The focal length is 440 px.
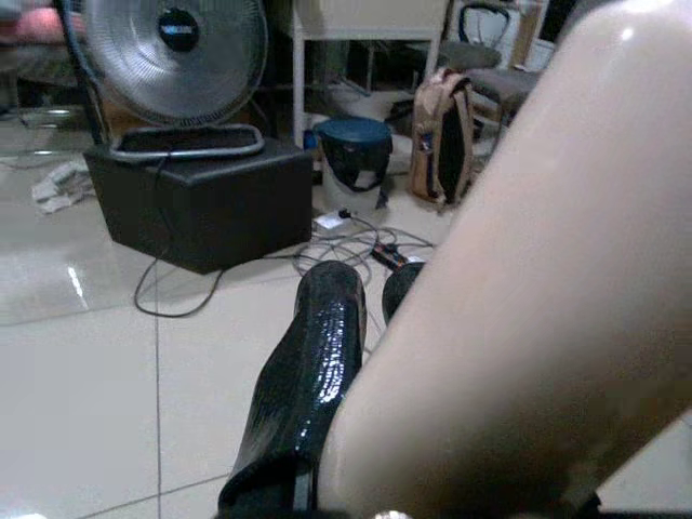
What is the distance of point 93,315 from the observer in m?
1.02

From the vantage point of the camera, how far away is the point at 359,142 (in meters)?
1.25

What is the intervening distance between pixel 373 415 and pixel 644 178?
52mm

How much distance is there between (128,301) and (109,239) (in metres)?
0.29

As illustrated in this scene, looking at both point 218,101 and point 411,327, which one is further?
point 218,101

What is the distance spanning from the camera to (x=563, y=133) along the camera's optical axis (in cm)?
5.0

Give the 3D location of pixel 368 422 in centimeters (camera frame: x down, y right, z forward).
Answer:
(2.8, 0.4, 7.4)

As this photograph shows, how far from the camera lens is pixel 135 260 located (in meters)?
1.18

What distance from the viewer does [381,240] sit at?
4.276ft

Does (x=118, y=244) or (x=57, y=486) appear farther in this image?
(x=118, y=244)

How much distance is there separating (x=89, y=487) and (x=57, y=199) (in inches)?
39.36

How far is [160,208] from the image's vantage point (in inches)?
42.18

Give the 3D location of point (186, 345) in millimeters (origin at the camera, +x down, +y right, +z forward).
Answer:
(199, -353, 965)

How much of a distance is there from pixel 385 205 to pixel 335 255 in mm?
322

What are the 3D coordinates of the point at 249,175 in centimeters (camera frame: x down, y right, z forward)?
(-19.6, -23.8, 107.0)

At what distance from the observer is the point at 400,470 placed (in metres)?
0.07

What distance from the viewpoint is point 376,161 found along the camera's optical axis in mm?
1299

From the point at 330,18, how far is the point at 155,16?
1.628 ft

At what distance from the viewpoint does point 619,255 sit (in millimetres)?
49

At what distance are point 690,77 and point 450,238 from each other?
0.111ft

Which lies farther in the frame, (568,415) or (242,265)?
(242,265)

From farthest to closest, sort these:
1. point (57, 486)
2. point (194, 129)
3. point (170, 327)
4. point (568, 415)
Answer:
point (194, 129)
point (170, 327)
point (57, 486)
point (568, 415)

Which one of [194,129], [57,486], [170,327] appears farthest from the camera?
[194,129]
